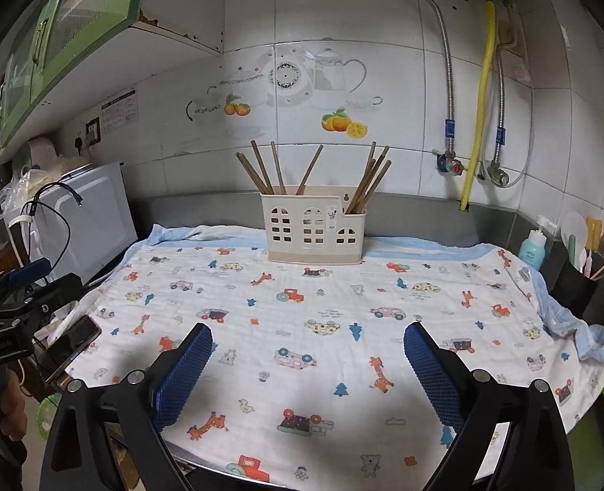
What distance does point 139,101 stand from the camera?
0.50m

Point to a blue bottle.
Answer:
[533,247]

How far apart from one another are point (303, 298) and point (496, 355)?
0.33 metres

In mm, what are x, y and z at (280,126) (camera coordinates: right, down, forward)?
(-48, -268, 512)

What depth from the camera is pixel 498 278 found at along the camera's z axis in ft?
1.35

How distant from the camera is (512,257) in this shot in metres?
0.41

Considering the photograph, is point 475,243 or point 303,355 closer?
point 303,355

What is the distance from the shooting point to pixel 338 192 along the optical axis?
0.48 metres

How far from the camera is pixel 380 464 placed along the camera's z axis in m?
0.16

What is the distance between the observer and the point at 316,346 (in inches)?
12.35

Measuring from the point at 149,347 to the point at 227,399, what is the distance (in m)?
0.16

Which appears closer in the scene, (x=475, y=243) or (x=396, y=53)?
(x=396, y=53)

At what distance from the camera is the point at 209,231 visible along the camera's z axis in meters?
0.59

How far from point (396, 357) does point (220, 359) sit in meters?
0.23

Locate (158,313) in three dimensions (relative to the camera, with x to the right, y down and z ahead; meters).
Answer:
(-0.249, 0.115, 0.367)

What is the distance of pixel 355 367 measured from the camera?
279mm

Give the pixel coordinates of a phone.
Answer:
(75, 338)

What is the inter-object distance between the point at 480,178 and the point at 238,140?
59.4 cm

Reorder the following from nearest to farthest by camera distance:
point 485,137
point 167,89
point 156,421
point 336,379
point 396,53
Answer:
point 156,421
point 336,379
point 396,53
point 485,137
point 167,89
